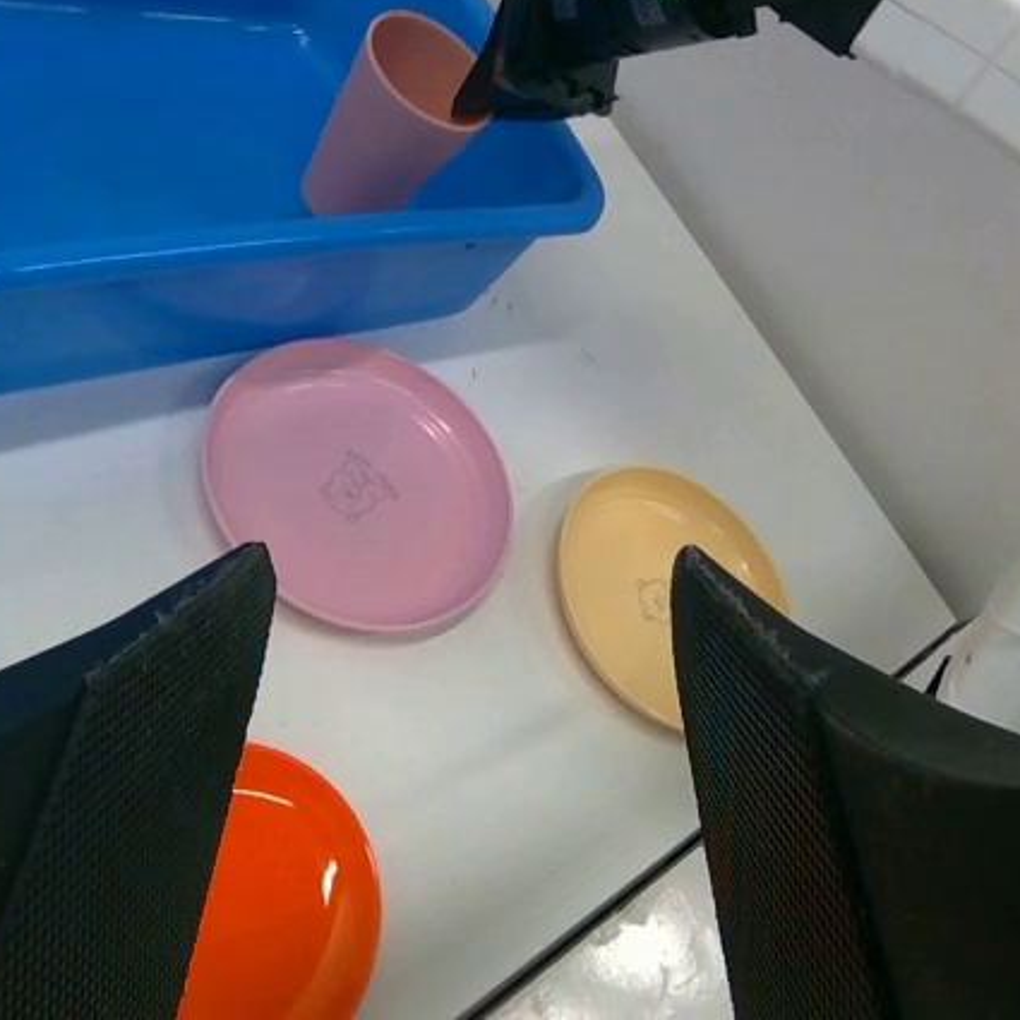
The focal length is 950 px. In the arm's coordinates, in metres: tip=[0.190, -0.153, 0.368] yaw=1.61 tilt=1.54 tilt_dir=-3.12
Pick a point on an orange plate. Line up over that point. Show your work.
Orange plate: at (294, 906)
Spot straight below the gripper: (87, 933)
Error right in the image ≈ 0.086 m
Error up in the image ≈ 0.019 m
Image right, in the arm's axes = (cos(yaw), sin(yaw)) = (cos(1.61), sin(1.61)) = (-0.039, 0.999)
Image up, in the arm's axes = (-sin(yaw), cos(yaw)) = (-0.999, -0.039)
Move = error right × image right + error up × image up = 0.086 × (-0.039, 0.999) + 0.019 × (-0.999, -0.039) = (-0.022, 0.085) m
Target = tip + move = (0.190, -0.153) + (-0.022, 0.085) = (0.168, -0.068) m
Length of the move = √((-0.022)² + 0.085²) = 0.088 m
Lined up before moving (within 0.02 m)? 0.088 ≥ 0.02, so no
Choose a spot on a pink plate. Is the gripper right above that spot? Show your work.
Pink plate: at (346, 462)
Spot straight below the gripper: (87, 933)
Error right in the image ≈ 0.082 m
Error up in the image ≈ 0.274 m
Image right, in the arm's axes = (cos(yaw), sin(yaw)) = (cos(1.61), sin(1.61)) = (-0.039, 0.999)
Image up, in the arm's axes = (-sin(yaw), cos(yaw)) = (-0.999, -0.039)
Move = error right × image right + error up × image up = 0.082 × (-0.039, 0.999) + 0.274 × (-0.999, -0.039) = (-0.277, 0.071) m
Target = tip + move = (0.190, -0.153) + (-0.277, 0.071) = (-0.087, -0.082) m
Length of the move = √((-0.277)² + 0.071²) = 0.286 m
Lined up (within 0.02 m)? 0.286 ≥ 0.02, so no
